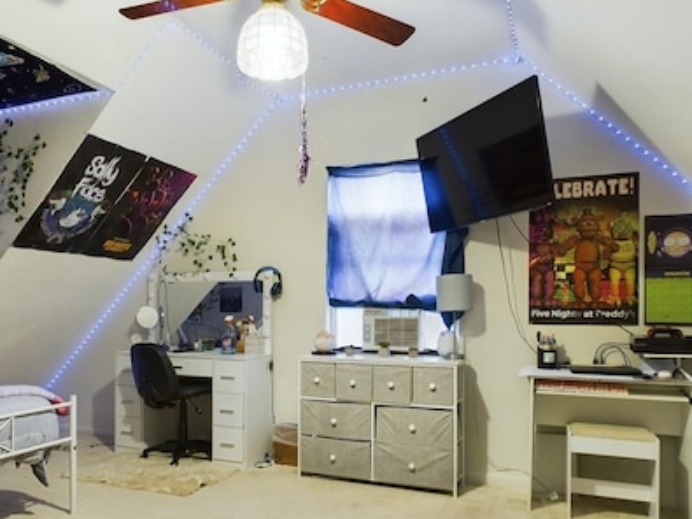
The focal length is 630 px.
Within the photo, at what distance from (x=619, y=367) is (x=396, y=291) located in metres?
1.48

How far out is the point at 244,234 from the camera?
5043mm

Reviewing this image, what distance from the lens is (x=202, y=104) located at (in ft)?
14.3

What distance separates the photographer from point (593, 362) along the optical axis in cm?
406

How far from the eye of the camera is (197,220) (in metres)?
5.20

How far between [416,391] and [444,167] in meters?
1.43

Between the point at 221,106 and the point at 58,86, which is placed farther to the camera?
the point at 221,106

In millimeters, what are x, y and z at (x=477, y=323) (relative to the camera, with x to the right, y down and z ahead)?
(870, 439, 4340)

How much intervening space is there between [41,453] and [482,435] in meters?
2.76

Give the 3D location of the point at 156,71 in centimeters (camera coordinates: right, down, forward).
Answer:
(-114, -112, 379)

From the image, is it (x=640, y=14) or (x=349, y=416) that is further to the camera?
(x=349, y=416)

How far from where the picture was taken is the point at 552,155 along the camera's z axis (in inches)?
167

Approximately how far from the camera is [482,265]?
4356 mm

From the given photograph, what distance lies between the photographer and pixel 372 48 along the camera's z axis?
4.08 metres

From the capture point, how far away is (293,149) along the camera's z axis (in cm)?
493

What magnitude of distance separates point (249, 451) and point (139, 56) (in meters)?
2.72

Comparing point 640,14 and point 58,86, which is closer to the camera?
point 640,14

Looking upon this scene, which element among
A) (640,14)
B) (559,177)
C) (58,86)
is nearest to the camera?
(640,14)

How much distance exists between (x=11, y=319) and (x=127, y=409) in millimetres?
1116

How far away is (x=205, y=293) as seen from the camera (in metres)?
5.09

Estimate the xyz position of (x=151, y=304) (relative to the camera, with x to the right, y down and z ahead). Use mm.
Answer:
(-1636, 376, 5164)

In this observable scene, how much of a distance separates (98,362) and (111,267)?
990 mm

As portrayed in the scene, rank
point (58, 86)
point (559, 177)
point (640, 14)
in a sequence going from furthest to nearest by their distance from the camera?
point (559, 177) → point (58, 86) → point (640, 14)
